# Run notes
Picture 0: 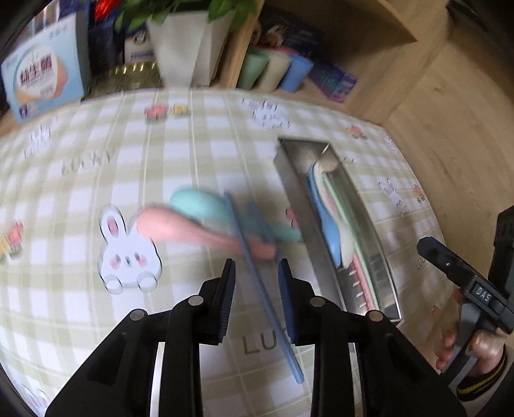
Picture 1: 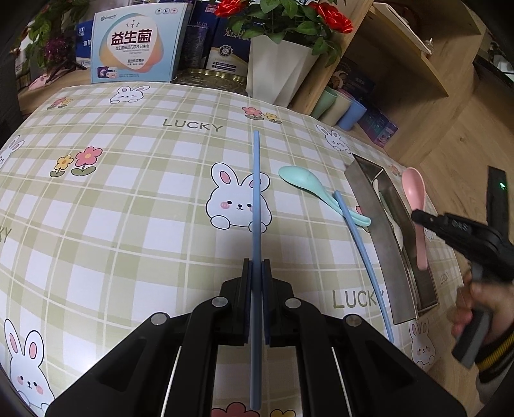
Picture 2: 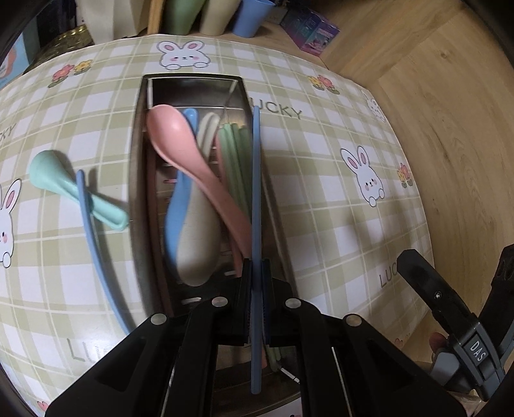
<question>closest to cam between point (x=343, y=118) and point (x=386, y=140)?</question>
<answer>Comparing point (x=343, y=118) and point (x=386, y=140), the smaller distance from the camera belongs to point (x=343, y=118).</answer>
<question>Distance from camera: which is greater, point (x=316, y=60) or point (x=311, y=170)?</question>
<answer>Comparing how far point (x=316, y=60) and point (x=311, y=170) are from the camera, the farther is point (x=316, y=60).</answer>
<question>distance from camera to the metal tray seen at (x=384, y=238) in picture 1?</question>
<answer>In camera coordinates, the metal tray seen at (x=384, y=238) in picture 1 has a depth of 0.229 metres.</answer>
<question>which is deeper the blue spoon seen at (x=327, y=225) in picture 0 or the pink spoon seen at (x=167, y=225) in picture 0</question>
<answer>Comparing the pink spoon seen at (x=167, y=225) in picture 0 and the blue spoon seen at (x=327, y=225) in picture 0, the more distant object is the blue spoon.</answer>
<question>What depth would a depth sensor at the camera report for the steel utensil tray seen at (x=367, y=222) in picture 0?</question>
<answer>The steel utensil tray seen at (x=367, y=222) in picture 0 is at a depth of 0.230 metres.</answer>
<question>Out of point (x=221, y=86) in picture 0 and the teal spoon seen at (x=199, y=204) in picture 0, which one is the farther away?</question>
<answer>Looking at point (x=221, y=86) in picture 0 and the teal spoon seen at (x=199, y=204) in picture 0, the one further back is point (x=221, y=86) in picture 0.</answer>
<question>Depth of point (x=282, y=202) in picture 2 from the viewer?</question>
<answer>Point (x=282, y=202) in picture 2 appears at a camera distance of 0.185 metres.</answer>
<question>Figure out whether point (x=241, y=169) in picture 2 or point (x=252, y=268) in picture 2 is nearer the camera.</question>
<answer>Of point (x=252, y=268) in picture 2 and point (x=241, y=169) in picture 2, the camera is closer to point (x=252, y=268) in picture 2.</answer>
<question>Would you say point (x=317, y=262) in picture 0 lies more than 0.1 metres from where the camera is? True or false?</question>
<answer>true</answer>
